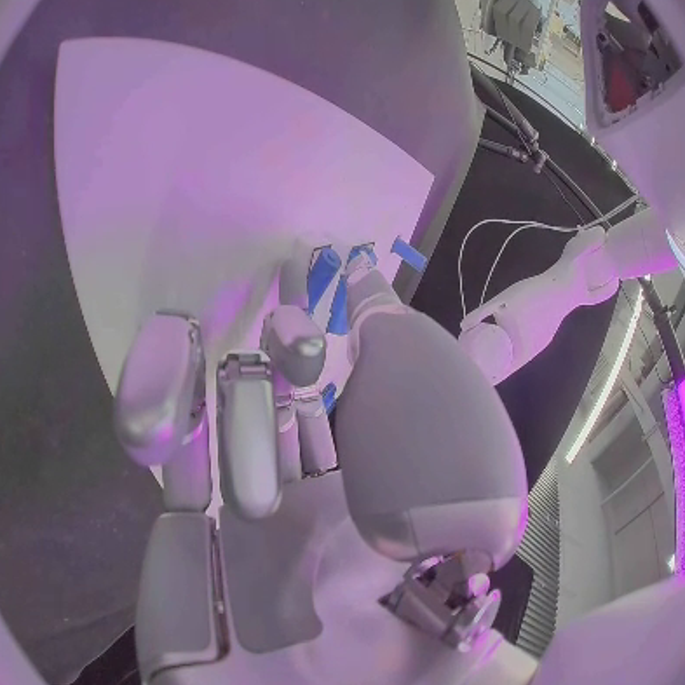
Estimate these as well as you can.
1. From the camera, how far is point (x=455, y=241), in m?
Depth: 0.668 metres.
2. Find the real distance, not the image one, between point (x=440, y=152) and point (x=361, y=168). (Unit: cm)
It comes to 20.7 centimetres.
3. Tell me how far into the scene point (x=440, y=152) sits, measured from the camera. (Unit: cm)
Maybe 26.9 centimetres.
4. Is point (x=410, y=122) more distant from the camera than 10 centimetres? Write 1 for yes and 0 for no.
1
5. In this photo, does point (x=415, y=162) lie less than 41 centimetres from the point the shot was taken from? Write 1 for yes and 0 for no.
1
